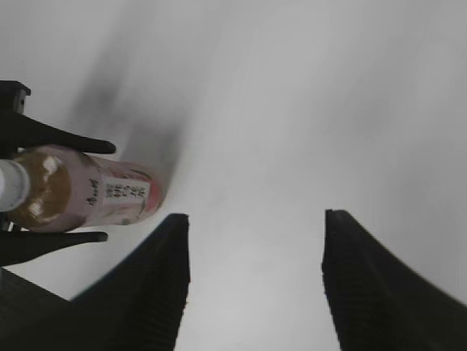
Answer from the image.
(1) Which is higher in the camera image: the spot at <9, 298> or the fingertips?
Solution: the fingertips
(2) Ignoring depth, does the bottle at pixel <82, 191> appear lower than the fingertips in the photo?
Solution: no
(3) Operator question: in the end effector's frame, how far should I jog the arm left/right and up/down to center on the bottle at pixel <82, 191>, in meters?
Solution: left by 0.120 metres / down by 0.064 metres
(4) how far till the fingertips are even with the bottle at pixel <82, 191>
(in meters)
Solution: 0.150 metres
